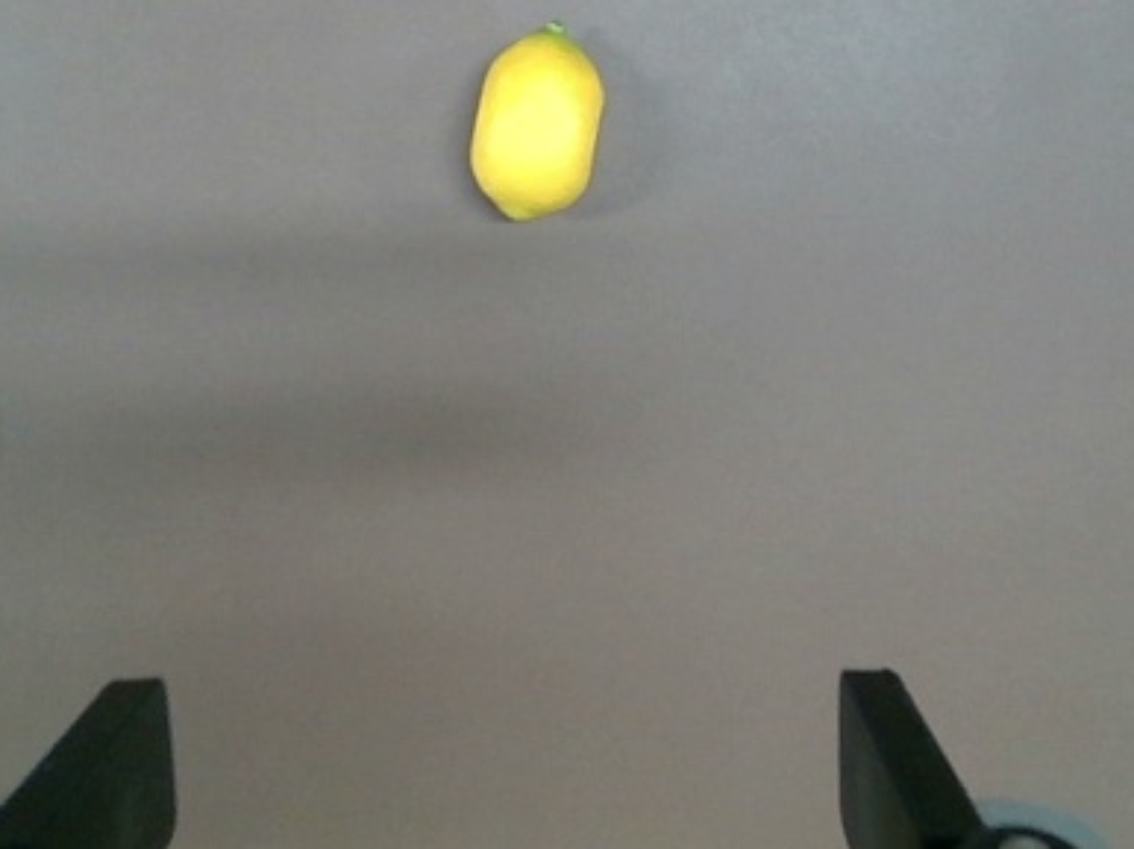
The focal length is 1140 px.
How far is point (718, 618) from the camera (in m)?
0.608
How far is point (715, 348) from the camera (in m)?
0.584
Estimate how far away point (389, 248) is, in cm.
58.2
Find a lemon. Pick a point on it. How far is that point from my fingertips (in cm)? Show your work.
Where the fingertips would meet: at (508, 688), depth ≈ 16.4 cm
Lemon: at (539, 107), depth ≈ 50.9 cm
Ahead = object depth - fingertip depth = 50.9 - 16.4 = 34.5 cm
Right of the fingertips ≈ -0.9 cm
Down from the fingertips ≈ -13.5 cm
Total distance = √(ahead² + right² + down²) = √(34.5² + (-0.9)² + (-13.5)²) = 37.1 cm
